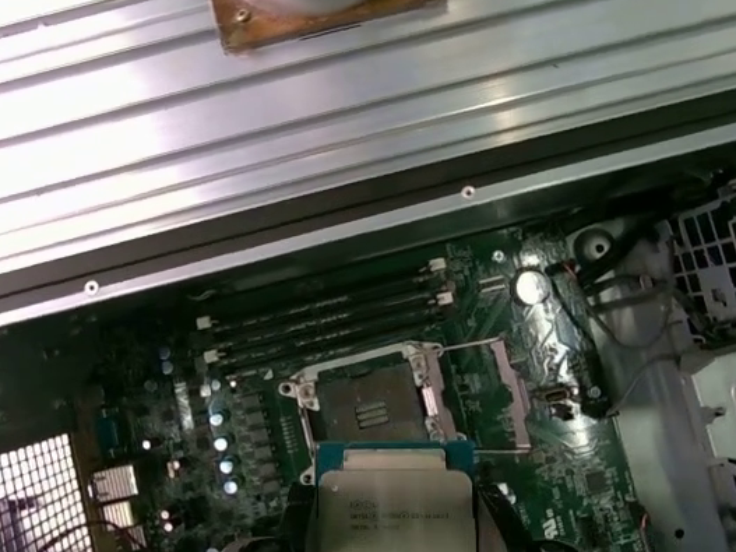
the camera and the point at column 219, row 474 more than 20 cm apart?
yep
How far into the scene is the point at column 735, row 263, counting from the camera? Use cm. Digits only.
28.7
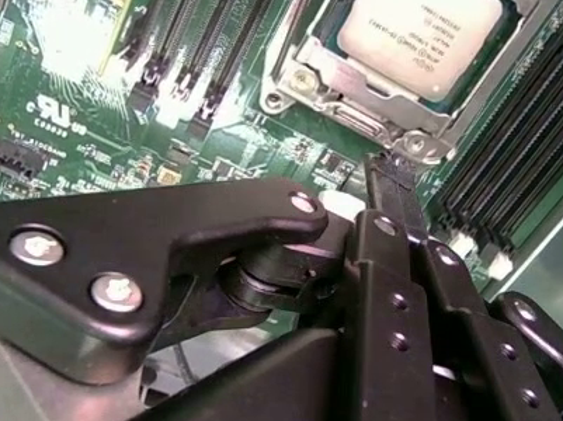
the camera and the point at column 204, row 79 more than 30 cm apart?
nope
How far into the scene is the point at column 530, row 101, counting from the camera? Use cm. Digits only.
19.2
